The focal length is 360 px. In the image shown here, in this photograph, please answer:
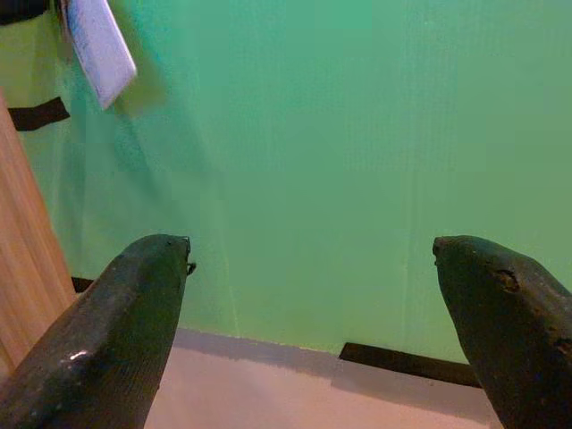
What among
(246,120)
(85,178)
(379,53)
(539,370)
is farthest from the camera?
(85,178)

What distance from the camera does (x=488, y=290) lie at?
0.247 feet

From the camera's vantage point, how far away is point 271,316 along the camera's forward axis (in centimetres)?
28.7

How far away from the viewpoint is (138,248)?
0.269 feet

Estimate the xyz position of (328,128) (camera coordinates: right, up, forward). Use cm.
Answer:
(2.5, 4.8, 21.4)

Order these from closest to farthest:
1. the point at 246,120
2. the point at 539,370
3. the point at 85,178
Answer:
1. the point at 539,370
2. the point at 246,120
3. the point at 85,178

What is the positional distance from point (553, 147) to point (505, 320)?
15.7 centimetres

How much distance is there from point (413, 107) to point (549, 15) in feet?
0.223

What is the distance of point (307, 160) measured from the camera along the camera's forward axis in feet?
0.740

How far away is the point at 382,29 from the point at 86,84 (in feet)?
0.658

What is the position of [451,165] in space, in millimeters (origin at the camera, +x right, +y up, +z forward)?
(93, 25, 202)

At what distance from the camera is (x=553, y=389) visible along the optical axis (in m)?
0.060

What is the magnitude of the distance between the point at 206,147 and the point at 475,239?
19.0 centimetres

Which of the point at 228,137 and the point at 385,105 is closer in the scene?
the point at 385,105

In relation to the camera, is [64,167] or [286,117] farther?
[64,167]

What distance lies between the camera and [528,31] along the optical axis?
0.169 meters

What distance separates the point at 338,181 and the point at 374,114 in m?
0.045

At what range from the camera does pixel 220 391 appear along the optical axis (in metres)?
0.364

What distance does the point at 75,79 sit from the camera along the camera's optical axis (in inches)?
9.97

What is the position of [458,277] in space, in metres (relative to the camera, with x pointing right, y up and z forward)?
(0.042, -0.016, 0.087)

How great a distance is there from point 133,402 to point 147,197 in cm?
23.0

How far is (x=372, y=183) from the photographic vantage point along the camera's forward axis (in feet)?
0.720

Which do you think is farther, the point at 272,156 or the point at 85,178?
the point at 85,178
